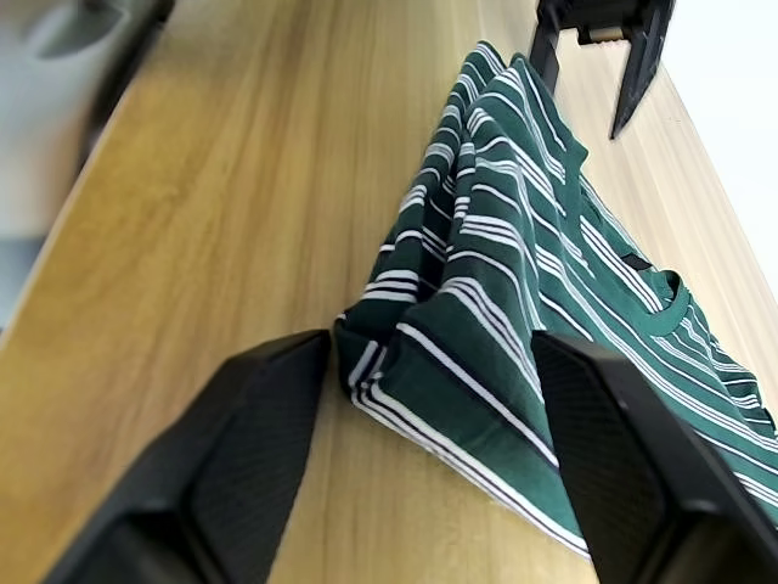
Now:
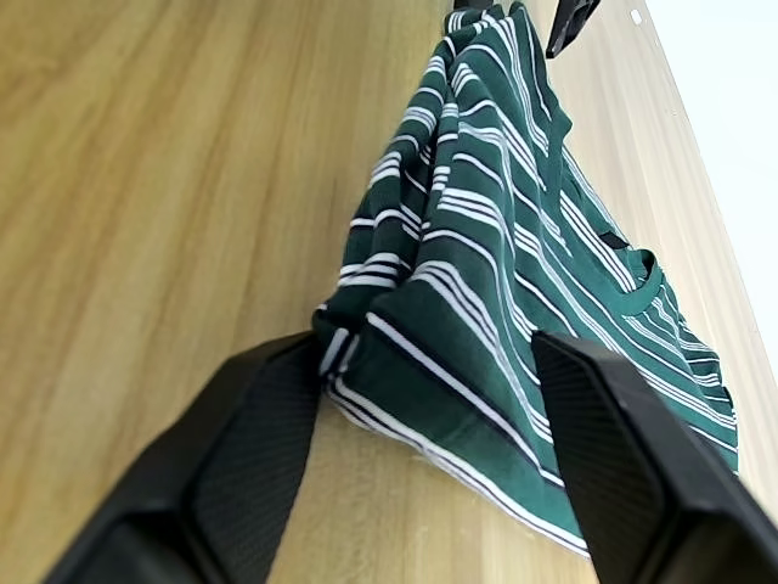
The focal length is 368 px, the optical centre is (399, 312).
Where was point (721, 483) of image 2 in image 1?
on the gripper
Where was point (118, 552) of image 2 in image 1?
on the gripper
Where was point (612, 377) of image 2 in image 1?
on the gripper
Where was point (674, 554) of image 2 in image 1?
on the gripper
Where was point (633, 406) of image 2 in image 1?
on the gripper
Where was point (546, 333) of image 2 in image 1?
on the gripper
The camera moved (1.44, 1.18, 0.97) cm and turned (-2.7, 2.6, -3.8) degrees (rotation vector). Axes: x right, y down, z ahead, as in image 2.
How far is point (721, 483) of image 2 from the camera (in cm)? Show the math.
Same point in image 1: it moves with the camera, so can't triangulate
Estimated depth ≈ 5.2 cm
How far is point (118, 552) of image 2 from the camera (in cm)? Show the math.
Same point in image 1: it moves with the camera, so can't triangulate
Estimated depth ≈ 4.8 cm
